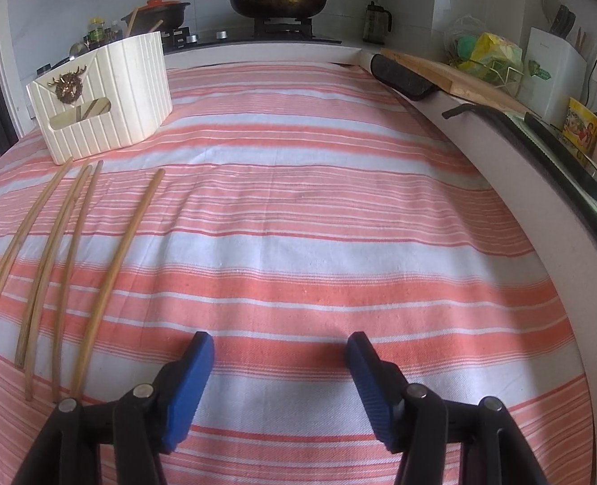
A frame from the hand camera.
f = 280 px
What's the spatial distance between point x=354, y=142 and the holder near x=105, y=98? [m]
0.26
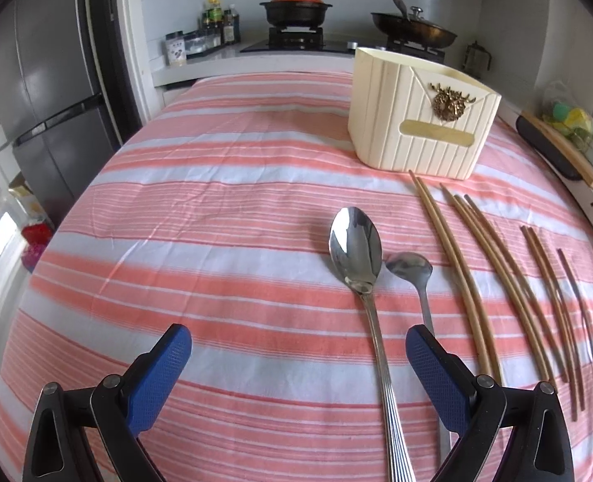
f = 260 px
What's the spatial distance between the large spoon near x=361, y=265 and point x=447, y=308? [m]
0.08
